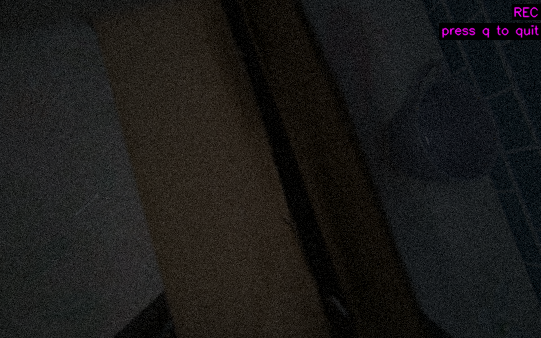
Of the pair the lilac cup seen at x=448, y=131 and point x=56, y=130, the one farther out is the lilac cup seen at x=448, y=131.
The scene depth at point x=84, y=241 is 20.3 cm.
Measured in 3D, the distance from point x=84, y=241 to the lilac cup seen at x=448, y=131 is 46.9 cm.
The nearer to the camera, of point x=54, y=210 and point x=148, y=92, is point x=148, y=92.
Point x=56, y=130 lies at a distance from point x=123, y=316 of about 20.4 cm.
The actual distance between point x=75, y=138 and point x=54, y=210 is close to 7.6 cm.
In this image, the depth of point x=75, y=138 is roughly 21.4 cm.
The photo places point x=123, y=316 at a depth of 20.0 cm.
